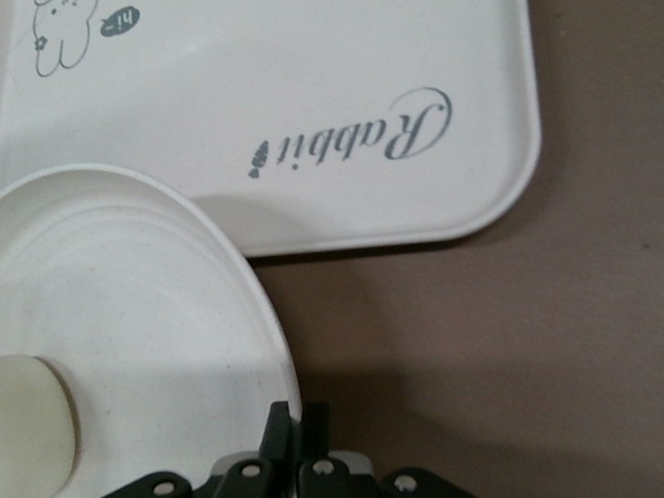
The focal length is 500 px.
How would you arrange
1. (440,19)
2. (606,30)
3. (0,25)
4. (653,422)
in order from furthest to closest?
(0,25) → (440,19) → (606,30) → (653,422)

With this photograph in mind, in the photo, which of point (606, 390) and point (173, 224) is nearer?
point (606, 390)

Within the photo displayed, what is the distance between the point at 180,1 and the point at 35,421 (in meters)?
0.207

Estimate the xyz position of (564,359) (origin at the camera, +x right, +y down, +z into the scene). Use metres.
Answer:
(0.074, 0.035, 0.158)

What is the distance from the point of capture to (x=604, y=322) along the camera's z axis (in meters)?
0.156

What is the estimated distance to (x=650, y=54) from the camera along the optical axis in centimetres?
16.5

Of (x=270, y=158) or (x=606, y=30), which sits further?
(x=270, y=158)

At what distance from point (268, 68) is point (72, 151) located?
0.401ft

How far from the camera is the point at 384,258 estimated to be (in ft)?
0.619

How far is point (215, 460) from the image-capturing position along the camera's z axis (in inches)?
6.84

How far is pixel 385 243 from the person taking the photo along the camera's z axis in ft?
0.599

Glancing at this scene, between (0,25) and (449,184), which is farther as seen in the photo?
(0,25)

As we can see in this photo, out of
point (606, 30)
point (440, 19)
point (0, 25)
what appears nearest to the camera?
point (606, 30)

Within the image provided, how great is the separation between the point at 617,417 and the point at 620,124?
0.095 m

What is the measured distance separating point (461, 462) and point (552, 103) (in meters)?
0.128

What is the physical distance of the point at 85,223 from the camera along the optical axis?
18.3 cm

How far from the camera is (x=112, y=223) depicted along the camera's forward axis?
18.0cm

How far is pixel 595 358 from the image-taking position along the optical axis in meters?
0.155

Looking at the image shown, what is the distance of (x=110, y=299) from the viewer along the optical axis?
0.624ft

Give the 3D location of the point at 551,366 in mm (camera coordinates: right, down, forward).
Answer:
(71, 38, 159)

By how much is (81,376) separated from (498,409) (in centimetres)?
15.7

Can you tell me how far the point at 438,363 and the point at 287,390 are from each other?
0.184 ft

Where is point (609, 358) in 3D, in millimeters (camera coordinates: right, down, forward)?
(86, 34, 154)
